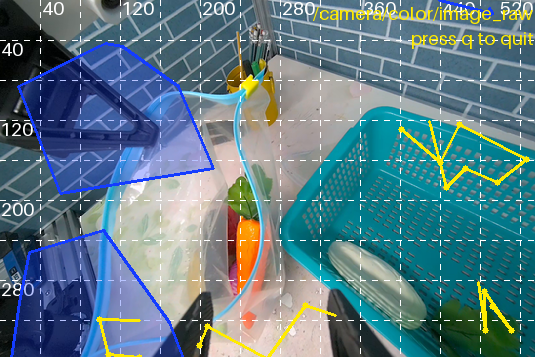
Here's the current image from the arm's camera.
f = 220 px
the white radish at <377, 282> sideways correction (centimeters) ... right: 14.3
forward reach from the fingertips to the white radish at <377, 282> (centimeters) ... 12.8
